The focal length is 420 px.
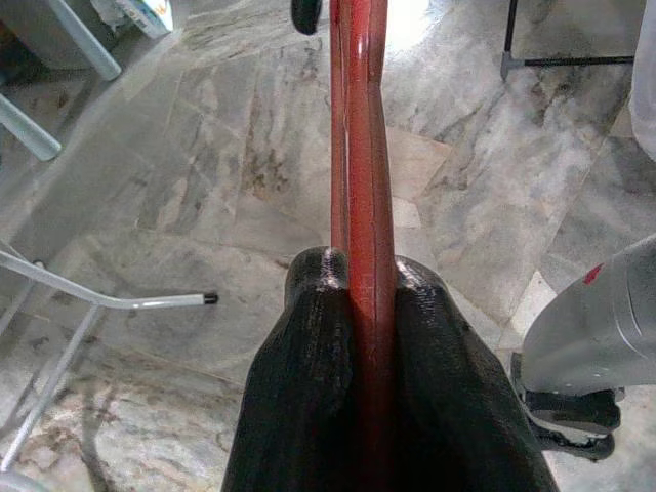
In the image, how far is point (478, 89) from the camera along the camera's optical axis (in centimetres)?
113.5

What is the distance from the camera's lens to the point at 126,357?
0.93 meters

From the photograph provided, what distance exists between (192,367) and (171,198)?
1.655 ft

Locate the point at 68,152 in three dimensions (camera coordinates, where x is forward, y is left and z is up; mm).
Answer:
(1405, 896, 321)

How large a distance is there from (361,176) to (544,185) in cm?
97.6

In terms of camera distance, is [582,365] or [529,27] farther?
[529,27]

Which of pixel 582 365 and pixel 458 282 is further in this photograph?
pixel 458 282

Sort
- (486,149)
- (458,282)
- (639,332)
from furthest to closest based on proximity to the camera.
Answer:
(486,149)
(458,282)
(639,332)

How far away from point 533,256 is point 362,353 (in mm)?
880

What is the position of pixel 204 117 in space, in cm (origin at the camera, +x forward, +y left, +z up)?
(133.8, 41.3, 41.6)

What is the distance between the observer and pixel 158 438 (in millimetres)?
825

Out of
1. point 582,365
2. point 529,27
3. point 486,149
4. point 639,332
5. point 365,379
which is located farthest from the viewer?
point 529,27

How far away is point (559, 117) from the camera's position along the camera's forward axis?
1.02m

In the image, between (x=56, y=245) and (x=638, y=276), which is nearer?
(x=638, y=276)

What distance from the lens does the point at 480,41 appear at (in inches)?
48.94

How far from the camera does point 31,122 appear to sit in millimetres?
1326

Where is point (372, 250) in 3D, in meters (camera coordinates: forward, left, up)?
(0.076, -0.007, -0.001)

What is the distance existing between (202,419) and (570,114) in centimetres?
108.9

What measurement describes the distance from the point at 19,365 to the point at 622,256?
119.8 centimetres

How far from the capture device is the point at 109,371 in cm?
92.3

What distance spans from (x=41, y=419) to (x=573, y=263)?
1.16 meters

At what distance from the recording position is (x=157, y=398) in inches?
34.20

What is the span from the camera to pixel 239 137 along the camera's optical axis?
1243 mm
